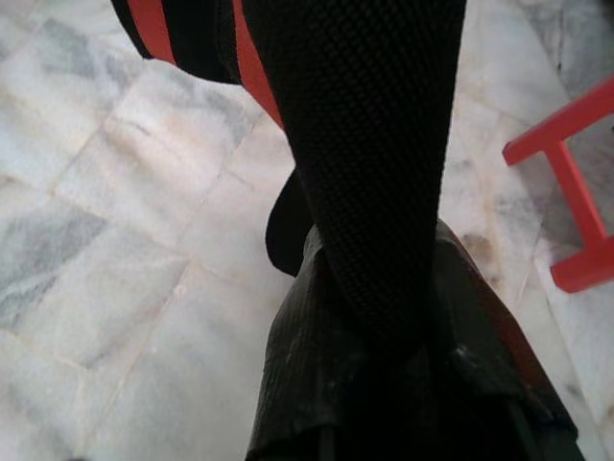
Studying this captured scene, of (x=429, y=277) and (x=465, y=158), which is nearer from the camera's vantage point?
(x=429, y=277)

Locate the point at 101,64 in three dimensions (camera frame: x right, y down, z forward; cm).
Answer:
(-45.9, -36.0, 84.8)

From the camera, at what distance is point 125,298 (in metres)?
0.70

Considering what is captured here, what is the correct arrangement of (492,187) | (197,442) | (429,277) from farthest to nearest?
(492,187) → (197,442) → (429,277)

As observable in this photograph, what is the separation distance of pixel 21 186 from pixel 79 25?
400mm

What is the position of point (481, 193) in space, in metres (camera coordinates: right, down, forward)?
(0.376, -0.073, 0.837)

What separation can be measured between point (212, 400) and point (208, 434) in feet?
0.17

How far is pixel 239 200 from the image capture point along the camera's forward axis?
0.78 metres

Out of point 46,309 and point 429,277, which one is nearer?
point 429,277

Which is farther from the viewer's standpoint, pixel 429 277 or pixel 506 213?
pixel 506 213

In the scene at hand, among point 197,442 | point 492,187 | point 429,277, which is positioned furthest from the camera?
point 492,187

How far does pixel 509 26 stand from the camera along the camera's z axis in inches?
37.94

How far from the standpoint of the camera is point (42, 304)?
690 millimetres

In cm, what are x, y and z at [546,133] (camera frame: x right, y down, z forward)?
(47.4, -18.8, 76.4)

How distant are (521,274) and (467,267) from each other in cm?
84.4

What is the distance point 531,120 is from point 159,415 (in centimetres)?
98.6

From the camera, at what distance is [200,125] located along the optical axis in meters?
0.82

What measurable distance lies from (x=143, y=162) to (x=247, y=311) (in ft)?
1.23

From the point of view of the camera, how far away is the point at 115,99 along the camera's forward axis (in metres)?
0.82

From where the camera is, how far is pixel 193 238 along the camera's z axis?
2.449 ft

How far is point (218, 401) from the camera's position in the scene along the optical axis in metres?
0.66

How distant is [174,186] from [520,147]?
0.73 meters

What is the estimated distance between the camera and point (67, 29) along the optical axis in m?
0.87
